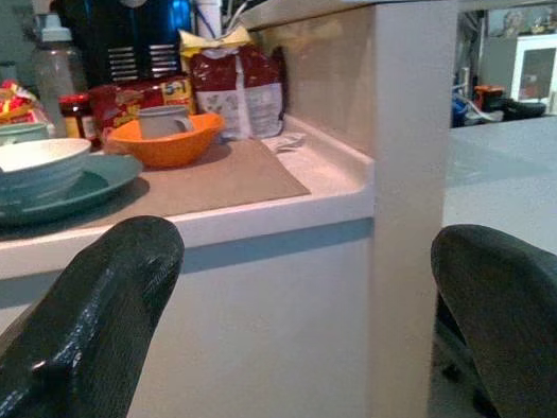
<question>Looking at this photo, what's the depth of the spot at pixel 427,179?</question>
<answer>about 0.493 m</answer>
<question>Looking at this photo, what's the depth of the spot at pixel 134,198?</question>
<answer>about 0.508 m</answer>
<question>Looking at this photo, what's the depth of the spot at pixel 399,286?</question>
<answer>about 0.543 m</answer>
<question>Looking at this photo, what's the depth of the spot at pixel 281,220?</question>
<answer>about 0.451 m</answer>
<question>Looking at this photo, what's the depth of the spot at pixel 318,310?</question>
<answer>about 0.521 m</answer>
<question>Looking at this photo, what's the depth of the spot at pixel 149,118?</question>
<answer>about 0.621 m</answer>
